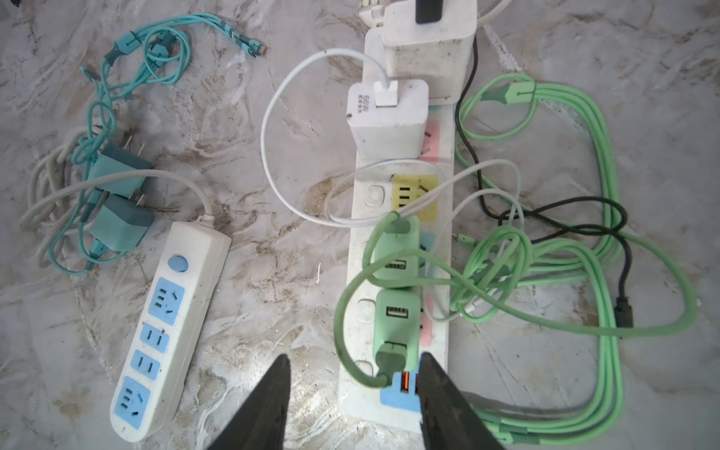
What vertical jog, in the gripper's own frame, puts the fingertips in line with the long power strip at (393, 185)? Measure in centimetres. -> Up: 2.4 cm.
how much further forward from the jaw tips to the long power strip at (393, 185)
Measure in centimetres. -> 12.8 cm.
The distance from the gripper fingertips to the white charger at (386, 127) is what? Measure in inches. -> 4.9 in.
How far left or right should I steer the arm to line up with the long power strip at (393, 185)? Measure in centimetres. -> Right: 2.9 cm.
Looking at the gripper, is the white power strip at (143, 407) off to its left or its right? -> Left.
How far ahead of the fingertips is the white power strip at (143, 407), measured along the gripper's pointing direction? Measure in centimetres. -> 6.8 cm.
